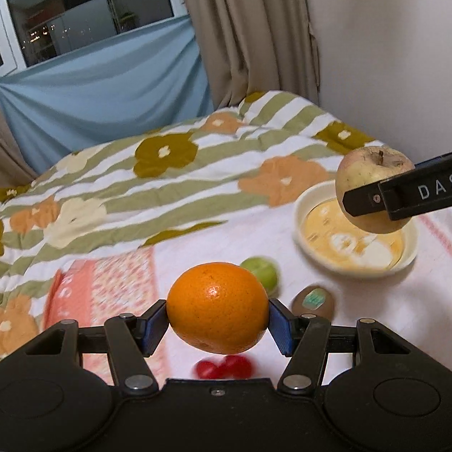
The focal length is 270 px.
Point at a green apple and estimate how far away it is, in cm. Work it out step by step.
Position in the image: (263, 267)
Opposite edges: (250, 257), (277, 286)
Size in pixels = sqrt((277 - 250)^2 + (286 - 257)^2) = 40 px
Real size ≈ 4.7 cm
Depth = focal length * real size / size in pixels = 270 * 4.7 / 40 = 31.7 cm
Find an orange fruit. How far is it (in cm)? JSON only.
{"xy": [217, 305], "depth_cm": 12.4}
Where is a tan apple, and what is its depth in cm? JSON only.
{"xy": [367, 165], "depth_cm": 16.1}
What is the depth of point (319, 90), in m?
1.296
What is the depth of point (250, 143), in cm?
89.1
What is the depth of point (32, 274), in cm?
71.7
